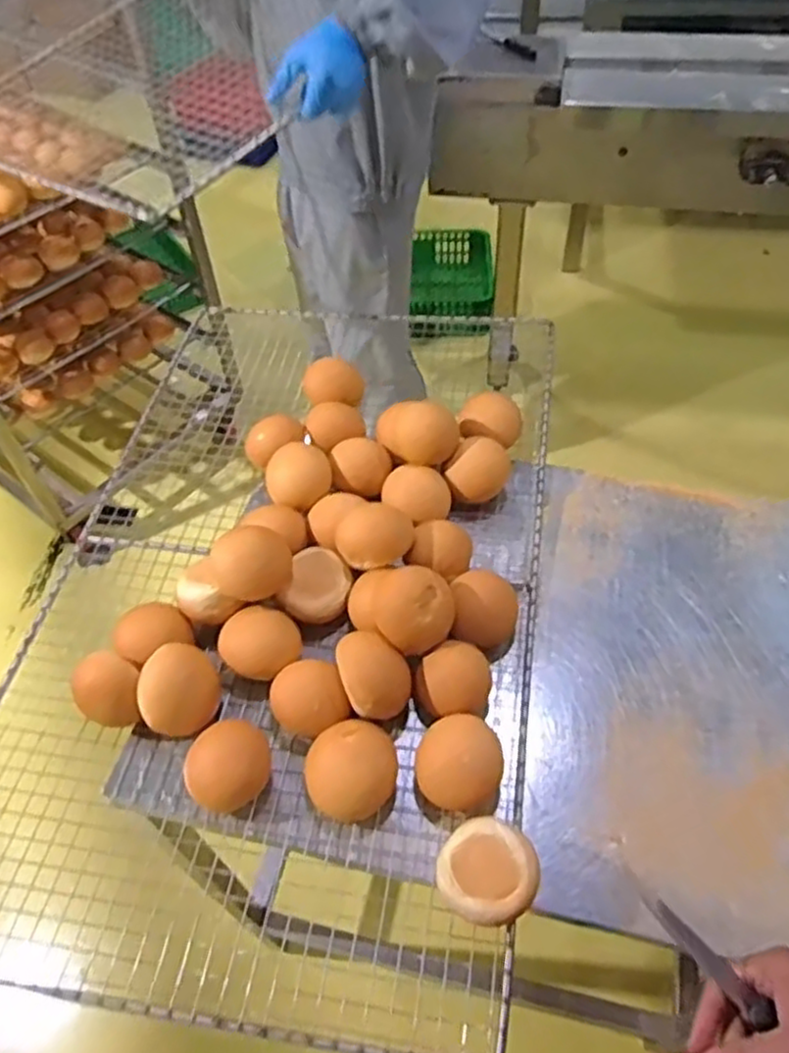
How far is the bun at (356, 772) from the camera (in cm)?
66.1
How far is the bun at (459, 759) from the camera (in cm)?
65.8
